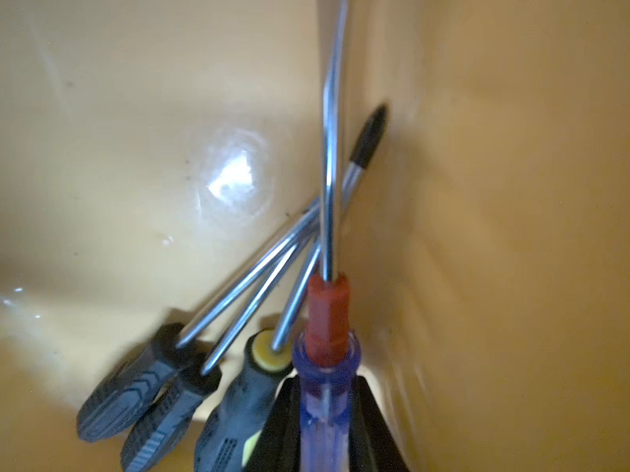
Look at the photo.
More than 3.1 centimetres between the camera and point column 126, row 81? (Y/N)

Y

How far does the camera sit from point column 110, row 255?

About 9.0 centimetres

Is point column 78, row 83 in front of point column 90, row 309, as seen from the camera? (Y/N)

Y

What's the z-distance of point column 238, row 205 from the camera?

About 8.2 centimetres

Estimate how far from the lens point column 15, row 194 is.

About 7.9 centimetres

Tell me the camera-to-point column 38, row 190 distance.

About 7.9 centimetres

